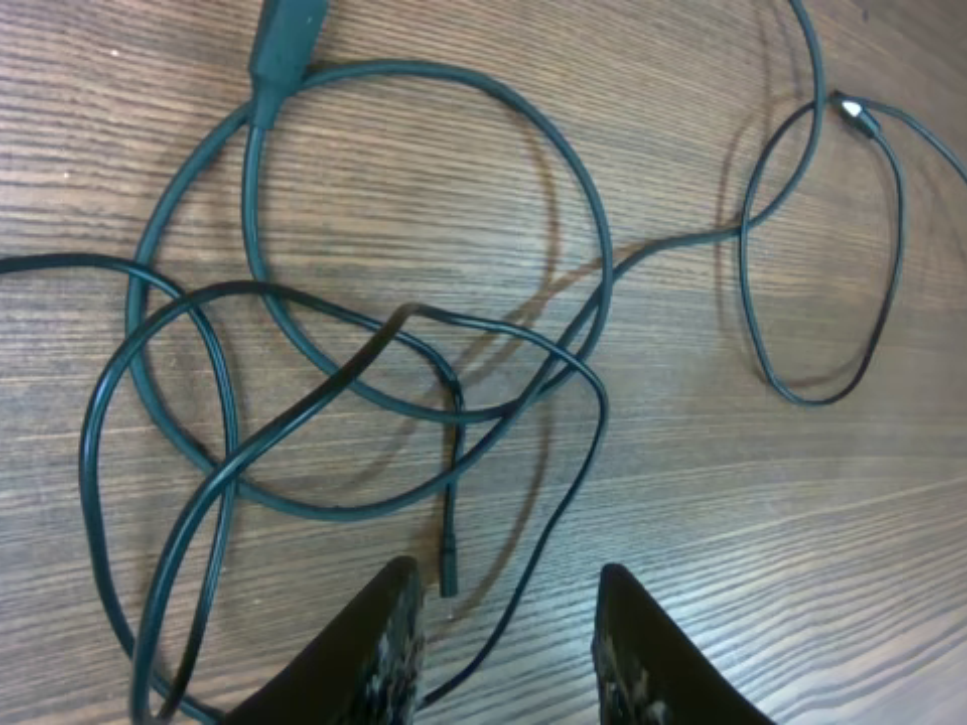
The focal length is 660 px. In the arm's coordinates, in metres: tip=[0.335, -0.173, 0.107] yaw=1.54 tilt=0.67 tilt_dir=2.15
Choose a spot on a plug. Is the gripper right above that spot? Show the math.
Plug: pixel (270, 83)
Spot straight below the gripper: (292, 442)
Gap right in the image ~ -0.008 m
Gap up in the image ~ 0.099 m
Image right, in the arm's axes = (cos(yaw), sin(yaw)) = (cos(1.54), sin(1.54)) = (0.031, 1.000)
Image up, in the arm's axes = (-sin(yaw), cos(yaw)) = (-1.000, 0.031)
Move = gap right * image right + gap up * image up = -0.008 * (0.031, 1.000) + 0.099 * (-1.000, 0.031) = (-0.099, -0.005) m
New position = tip + move = (0.335, -0.173) + (-0.099, -0.005) = (0.236, -0.178) m
Length of the move = sqrt((-0.099)**2 + (-0.005)**2) = 0.099 m
Lined up (within 0.02 m)? 0.099 >= 0.02, so no
